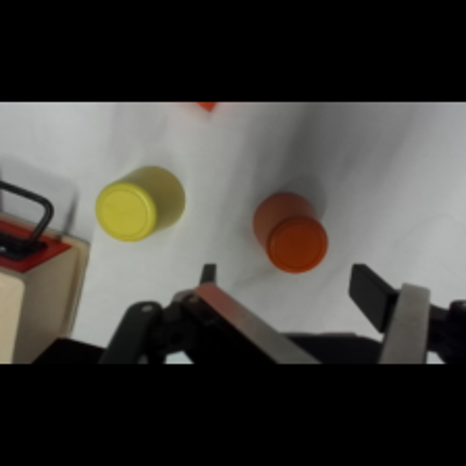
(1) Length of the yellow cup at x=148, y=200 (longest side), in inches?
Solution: 3.6 inches
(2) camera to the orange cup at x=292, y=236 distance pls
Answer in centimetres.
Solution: 22.7 centimetres
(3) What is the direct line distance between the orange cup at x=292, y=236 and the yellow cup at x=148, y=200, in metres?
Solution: 0.134 metres
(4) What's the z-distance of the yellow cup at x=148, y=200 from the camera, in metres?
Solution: 0.229 metres
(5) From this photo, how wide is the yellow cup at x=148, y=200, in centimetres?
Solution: 5.7 centimetres
